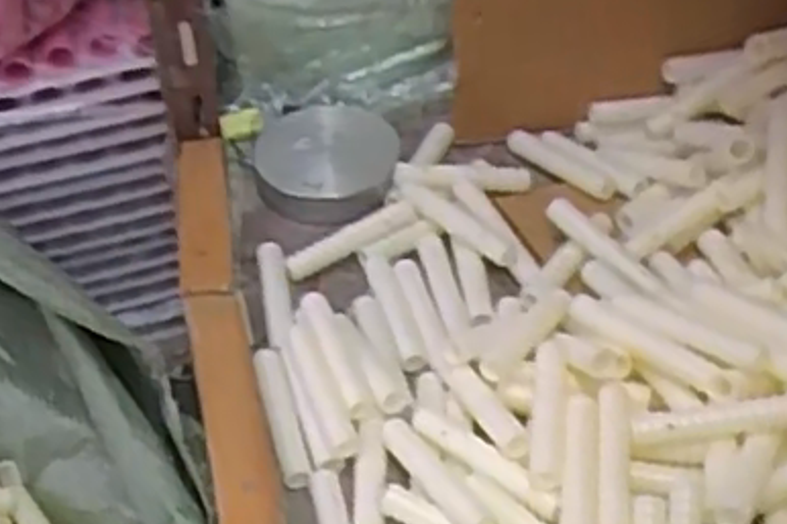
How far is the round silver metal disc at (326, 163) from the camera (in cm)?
70.8
